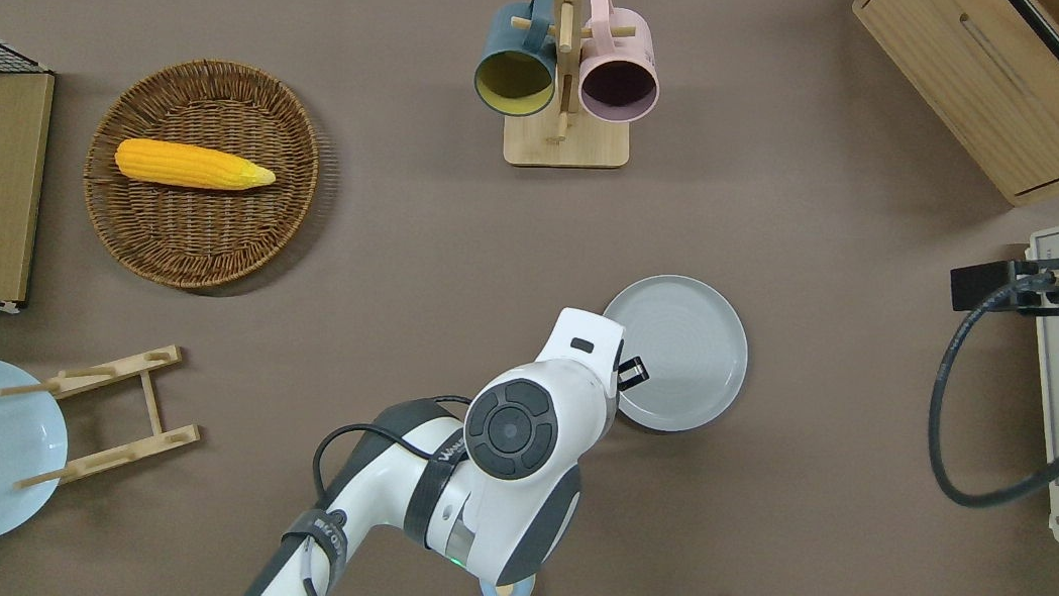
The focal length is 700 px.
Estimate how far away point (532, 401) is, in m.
0.507
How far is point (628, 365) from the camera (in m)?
0.762
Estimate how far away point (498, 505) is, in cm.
51.3
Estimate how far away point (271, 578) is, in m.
0.456
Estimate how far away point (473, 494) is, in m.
0.519
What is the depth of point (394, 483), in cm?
54.8
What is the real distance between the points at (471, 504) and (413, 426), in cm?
8.6
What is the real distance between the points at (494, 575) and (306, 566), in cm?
13.8
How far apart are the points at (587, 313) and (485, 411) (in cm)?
17.8
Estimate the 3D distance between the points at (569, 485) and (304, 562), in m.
0.193
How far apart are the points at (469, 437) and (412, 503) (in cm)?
9.0
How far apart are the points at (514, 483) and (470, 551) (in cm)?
8.1
